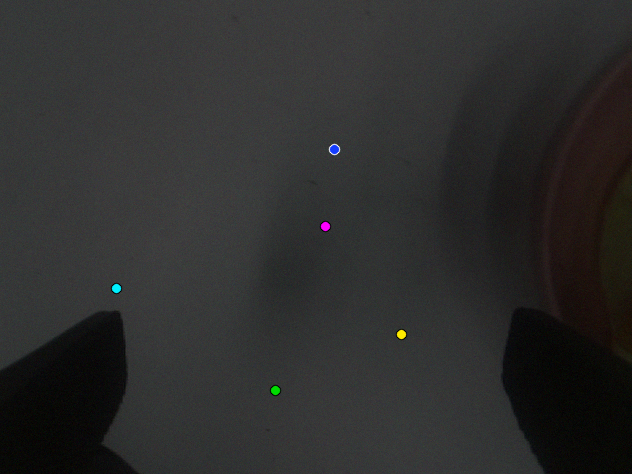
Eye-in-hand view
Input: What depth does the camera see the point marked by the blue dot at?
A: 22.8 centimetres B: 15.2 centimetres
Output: A: 22.8 centimetres
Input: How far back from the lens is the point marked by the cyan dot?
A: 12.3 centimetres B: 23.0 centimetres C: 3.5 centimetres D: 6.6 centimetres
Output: B: 23.0 centimetres
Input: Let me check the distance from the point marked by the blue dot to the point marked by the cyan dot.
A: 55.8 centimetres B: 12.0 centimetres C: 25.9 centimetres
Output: B: 12.0 centimetres
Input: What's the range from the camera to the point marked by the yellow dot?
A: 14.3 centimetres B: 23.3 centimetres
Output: B: 23.3 centimetres
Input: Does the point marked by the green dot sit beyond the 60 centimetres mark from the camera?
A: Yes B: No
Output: B: No
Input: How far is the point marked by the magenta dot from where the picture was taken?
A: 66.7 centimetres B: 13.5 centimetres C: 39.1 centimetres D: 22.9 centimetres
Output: D: 22.9 centimetres
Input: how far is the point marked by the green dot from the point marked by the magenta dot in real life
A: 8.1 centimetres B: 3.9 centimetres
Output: A: 8.1 centimetres
